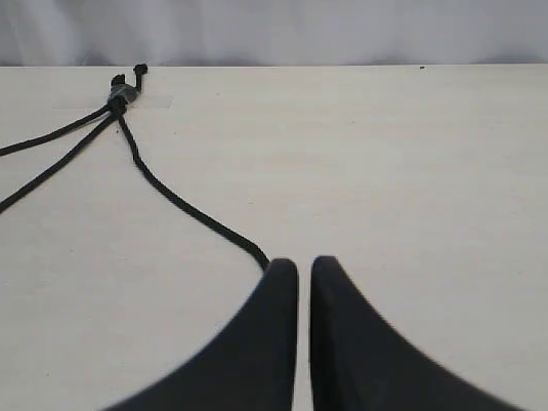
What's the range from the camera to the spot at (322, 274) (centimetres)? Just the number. 11
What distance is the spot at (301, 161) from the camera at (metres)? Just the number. 0.50
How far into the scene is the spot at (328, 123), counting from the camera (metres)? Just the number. 0.56
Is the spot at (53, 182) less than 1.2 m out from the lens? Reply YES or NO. YES
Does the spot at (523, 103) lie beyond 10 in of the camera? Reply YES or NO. YES
